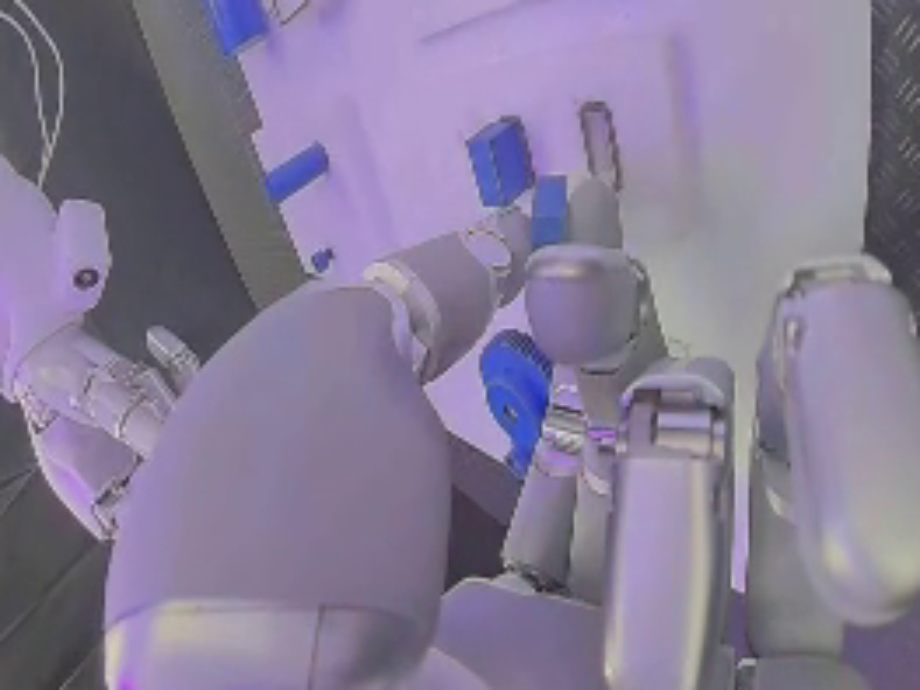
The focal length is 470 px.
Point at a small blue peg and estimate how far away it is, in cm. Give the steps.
Pixel: (512, 397)
Edge pixels: (515, 330), (515, 474)
Size in pixels = 474 − 330 = 144 px
Actual size ≈ 7.4 cm
Distance = focal length × actual size ÷ size in pixels = 470 × 7.4 ÷ 144 = 24.2 cm
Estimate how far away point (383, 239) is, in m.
0.269
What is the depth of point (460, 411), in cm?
33.4
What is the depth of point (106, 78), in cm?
80.6
